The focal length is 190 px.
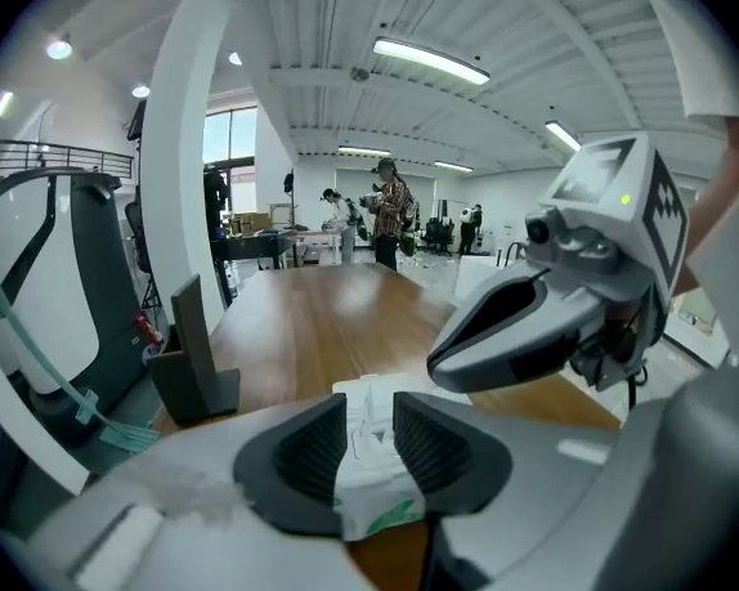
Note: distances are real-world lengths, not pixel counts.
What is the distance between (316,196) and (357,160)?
4.842 ft

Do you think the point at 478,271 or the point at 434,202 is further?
the point at 434,202

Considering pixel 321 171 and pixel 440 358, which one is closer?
pixel 440 358

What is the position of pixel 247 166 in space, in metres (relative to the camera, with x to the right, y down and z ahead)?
(-3.588, -3.850, 4.550)

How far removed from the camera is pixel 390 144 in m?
3.677

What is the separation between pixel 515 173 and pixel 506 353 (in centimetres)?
596.0

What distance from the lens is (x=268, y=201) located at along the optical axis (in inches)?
186.09

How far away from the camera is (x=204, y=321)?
20.1cm

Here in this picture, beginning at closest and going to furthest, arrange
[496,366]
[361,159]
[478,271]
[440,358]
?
[496,366] < [440,358] < [478,271] < [361,159]

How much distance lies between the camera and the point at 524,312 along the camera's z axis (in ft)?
0.312

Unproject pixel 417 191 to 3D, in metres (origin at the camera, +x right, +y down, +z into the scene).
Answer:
(1.392, -2.974, 5.087)

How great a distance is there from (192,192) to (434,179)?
19.272 feet

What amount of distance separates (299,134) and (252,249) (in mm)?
3503

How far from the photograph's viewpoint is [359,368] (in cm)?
29.2

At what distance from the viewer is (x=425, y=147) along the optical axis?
145.81 inches

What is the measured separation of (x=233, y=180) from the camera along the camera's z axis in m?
4.640

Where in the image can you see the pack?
(377,464)

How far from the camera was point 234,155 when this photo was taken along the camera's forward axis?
432.4cm
